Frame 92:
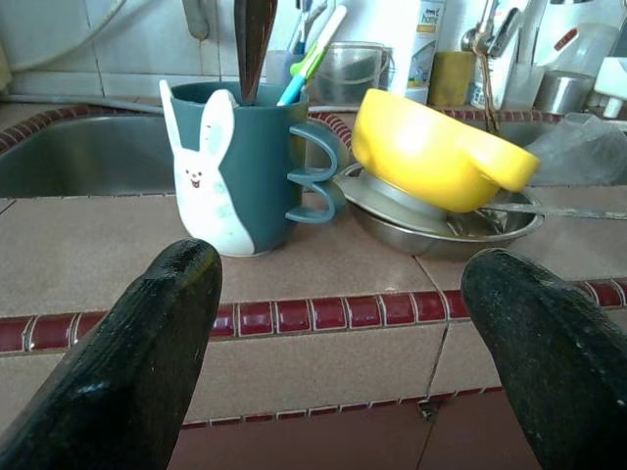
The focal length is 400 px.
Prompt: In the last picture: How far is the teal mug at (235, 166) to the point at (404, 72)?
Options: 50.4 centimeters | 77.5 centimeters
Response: 50.4 centimeters

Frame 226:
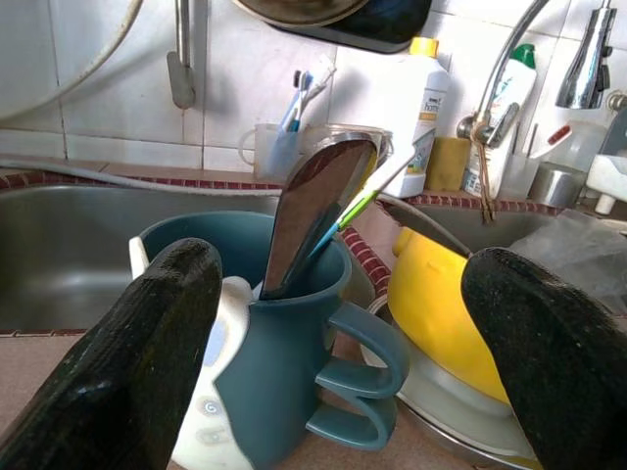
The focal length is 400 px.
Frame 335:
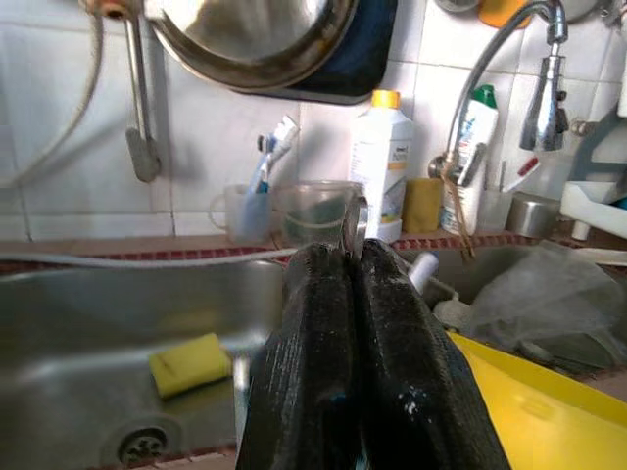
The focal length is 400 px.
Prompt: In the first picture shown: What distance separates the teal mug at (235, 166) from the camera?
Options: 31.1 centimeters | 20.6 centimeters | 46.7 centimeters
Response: 20.6 centimeters

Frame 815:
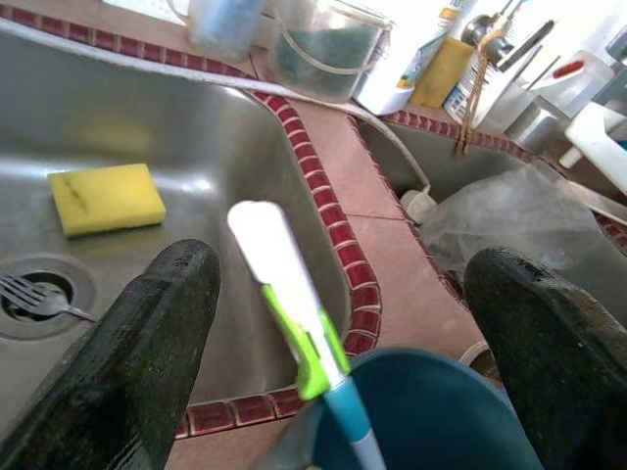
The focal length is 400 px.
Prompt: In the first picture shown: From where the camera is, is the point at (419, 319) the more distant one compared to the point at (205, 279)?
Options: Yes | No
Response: Yes

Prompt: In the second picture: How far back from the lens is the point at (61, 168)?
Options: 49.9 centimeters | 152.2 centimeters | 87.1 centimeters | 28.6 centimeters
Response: 49.9 centimeters

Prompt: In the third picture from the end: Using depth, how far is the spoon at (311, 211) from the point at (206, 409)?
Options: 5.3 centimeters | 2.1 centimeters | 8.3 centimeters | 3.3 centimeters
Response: 8.3 centimeters

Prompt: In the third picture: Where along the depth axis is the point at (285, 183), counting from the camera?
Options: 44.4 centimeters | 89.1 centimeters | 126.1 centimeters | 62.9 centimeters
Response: 62.9 centimeters

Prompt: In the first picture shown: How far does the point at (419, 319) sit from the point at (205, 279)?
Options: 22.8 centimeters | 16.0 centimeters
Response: 16.0 centimeters

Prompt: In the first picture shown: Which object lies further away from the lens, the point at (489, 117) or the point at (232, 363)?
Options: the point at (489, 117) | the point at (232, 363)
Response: the point at (489, 117)

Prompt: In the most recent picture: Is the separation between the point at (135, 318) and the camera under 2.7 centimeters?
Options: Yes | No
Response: No

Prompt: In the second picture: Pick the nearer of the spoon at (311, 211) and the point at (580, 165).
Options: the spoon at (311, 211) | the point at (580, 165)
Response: the spoon at (311, 211)

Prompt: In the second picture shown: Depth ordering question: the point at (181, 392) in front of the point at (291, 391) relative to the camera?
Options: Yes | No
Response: Yes

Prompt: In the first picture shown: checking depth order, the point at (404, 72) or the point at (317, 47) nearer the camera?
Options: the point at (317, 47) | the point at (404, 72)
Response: the point at (317, 47)

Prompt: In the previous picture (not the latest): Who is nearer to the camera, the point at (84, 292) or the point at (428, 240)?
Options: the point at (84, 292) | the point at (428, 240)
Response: the point at (84, 292)

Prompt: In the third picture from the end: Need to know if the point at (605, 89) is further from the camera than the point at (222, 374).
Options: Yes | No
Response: Yes

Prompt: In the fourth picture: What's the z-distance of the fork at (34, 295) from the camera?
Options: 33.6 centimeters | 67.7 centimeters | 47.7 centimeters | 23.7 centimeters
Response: 33.6 centimeters

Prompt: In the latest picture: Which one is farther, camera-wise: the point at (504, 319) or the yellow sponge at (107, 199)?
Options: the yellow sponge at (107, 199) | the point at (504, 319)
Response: the yellow sponge at (107, 199)

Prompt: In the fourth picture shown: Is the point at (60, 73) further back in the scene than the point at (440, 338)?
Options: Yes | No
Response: Yes

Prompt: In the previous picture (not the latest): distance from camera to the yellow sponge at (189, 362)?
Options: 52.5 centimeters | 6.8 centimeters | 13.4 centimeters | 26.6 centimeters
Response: 52.5 centimeters

